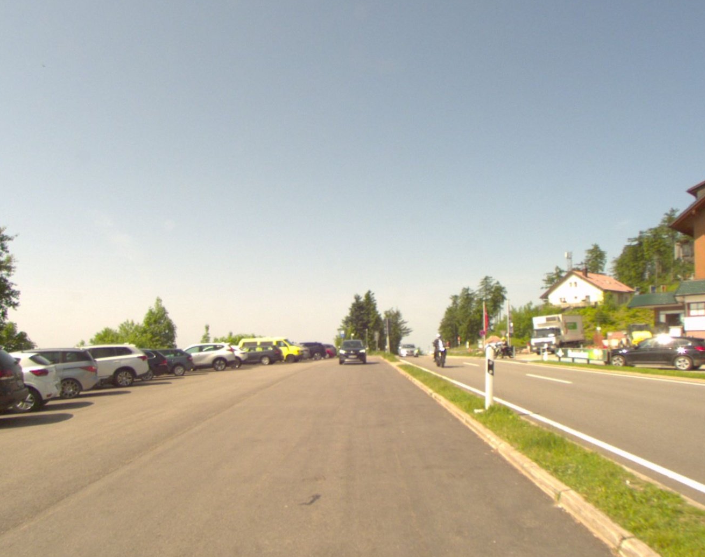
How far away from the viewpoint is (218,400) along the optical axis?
43.3ft

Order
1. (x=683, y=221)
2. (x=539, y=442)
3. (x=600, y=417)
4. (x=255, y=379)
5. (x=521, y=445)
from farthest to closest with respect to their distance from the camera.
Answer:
(x=683, y=221), (x=255, y=379), (x=600, y=417), (x=521, y=445), (x=539, y=442)

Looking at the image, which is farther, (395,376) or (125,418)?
(395,376)

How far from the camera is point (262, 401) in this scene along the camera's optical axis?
1262 centimetres

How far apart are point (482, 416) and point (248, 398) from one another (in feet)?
23.1

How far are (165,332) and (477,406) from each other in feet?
91.2

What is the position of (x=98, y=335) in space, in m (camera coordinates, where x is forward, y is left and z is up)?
(31.43, 17.20, -3.87)

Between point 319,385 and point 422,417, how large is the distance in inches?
312

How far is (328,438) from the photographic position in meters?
7.95

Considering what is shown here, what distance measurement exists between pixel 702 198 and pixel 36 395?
49850mm

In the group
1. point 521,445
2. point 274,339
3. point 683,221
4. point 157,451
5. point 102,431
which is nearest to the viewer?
point 521,445

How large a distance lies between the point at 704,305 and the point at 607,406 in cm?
3995

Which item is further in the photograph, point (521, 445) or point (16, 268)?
point (16, 268)

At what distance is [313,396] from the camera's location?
1346 centimetres

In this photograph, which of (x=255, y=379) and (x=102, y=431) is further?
(x=255, y=379)

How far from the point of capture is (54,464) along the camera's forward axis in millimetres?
6409

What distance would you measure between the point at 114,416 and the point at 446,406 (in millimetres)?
7584

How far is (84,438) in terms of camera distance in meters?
8.18

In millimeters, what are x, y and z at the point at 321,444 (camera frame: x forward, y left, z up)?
(7565, 536, -2684)

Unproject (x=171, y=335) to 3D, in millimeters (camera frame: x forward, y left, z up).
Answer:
(33574, 12971, -4142)

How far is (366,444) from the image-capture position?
24.7 ft

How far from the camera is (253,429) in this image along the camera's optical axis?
867 cm

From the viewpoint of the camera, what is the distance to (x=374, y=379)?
1967 cm
